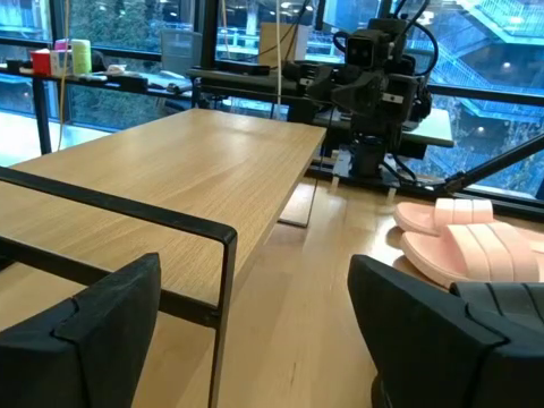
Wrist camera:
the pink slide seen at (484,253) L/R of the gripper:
right
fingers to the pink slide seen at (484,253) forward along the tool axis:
26.4 cm
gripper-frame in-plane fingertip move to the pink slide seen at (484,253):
right by 27.6 cm, down by 12.9 cm
